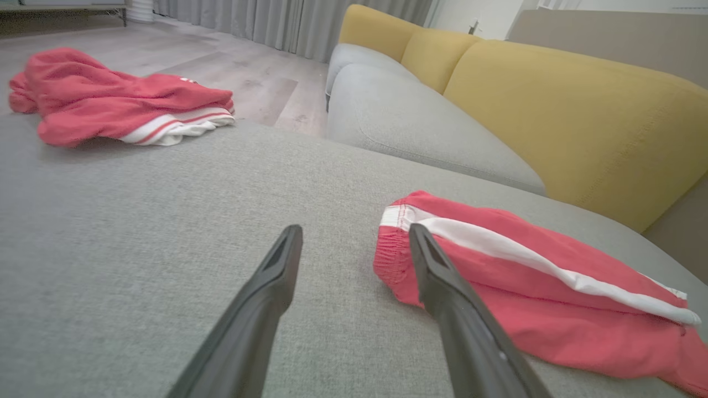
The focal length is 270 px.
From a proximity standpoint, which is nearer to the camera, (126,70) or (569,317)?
(569,317)

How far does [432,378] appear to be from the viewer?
15.9 cm

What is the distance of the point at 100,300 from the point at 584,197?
0.920 m

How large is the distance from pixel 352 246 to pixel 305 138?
9.26 inches

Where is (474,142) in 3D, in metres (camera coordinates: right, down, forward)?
(0.315, -0.181, 0.711)

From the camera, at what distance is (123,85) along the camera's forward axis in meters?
0.275

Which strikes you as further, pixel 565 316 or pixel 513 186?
pixel 513 186

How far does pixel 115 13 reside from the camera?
7.122 feet

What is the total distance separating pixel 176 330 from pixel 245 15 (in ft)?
12.672

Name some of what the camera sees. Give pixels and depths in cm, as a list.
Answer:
- garment (531, 287): 20.4 cm

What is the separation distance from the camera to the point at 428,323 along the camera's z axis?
18.5 cm

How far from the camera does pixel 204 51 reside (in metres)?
2.128

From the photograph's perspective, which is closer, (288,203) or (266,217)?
(266,217)

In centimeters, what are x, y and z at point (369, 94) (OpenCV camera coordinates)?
(4.5, -36.8, 85.0)

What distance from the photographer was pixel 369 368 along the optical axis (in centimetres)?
15.3

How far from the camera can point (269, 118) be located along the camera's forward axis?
1.392 meters

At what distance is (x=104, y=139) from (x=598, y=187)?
950mm

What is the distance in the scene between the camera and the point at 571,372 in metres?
0.188
